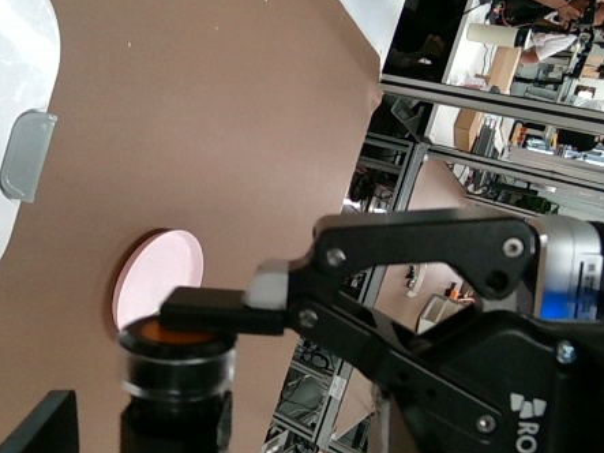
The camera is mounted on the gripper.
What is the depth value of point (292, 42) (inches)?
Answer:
Around 34.7in.
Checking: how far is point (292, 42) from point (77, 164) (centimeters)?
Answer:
It comes to 45.9cm.
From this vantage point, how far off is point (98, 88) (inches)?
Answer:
About 22.1in.
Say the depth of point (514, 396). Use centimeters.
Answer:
17.4cm.
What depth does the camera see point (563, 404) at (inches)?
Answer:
Estimated at 6.8in.
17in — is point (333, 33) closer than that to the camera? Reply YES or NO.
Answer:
NO.
